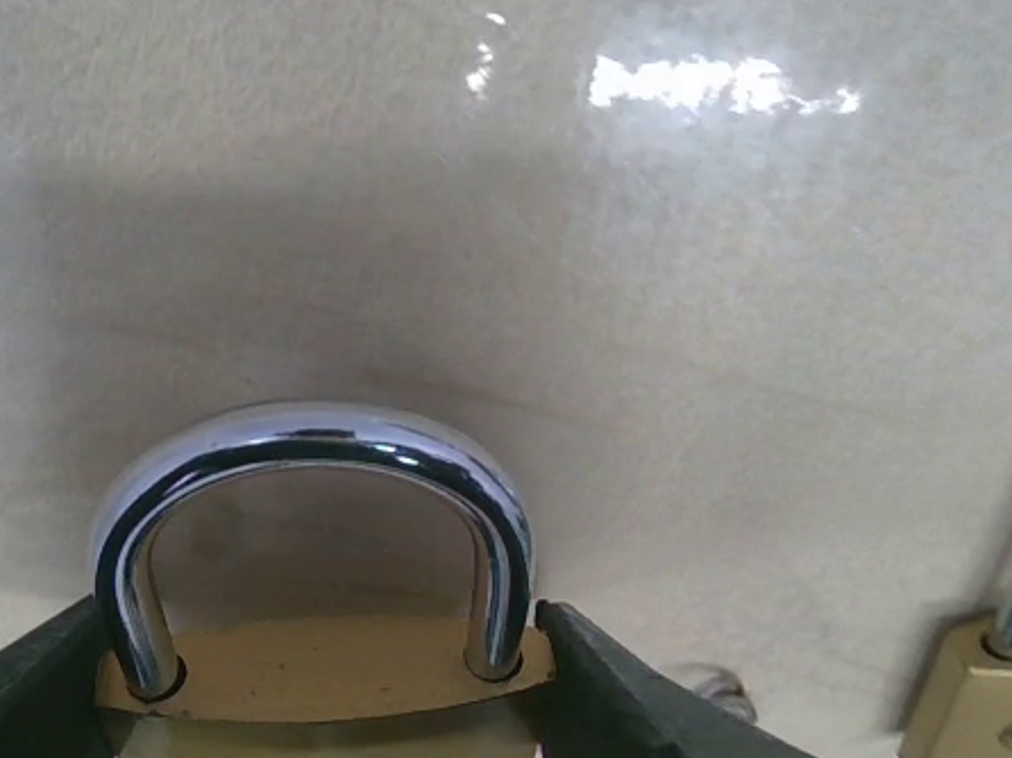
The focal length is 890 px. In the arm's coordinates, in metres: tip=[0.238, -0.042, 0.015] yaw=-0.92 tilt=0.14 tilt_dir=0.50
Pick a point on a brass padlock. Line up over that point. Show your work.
Brass padlock: pixel (307, 734)
Where the gripper would land: (331, 616)
Gap right in the picture ≈ -0.002 m
Gap up in the picture ≈ 0.010 m (measured parallel to the ground, though from here the point appears below the landing spot)
Picture right, in the arm's axes = (cos(yaw), sin(yaw)) = (cos(-0.92), sin(-0.92)) = (0.606, -0.796)
Picture up, in the arm's axes = (-sin(yaw), cos(yaw)) = (0.796, 0.606)
Move = gap right × picture right + gap up × picture up = -0.002 × (0.606, -0.796) + 0.010 × (0.796, 0.606) = (0.007, 0.008) m
New position = tip + move = (0.238, -0.042) + (0.007, 0.008) = (0.245, -0.034) m
Distance to move = √(0.007² + 0.008²) = 0.011 m
Lined up to begin with (within 0.02 m)? 0.011 < 0.02, so yes
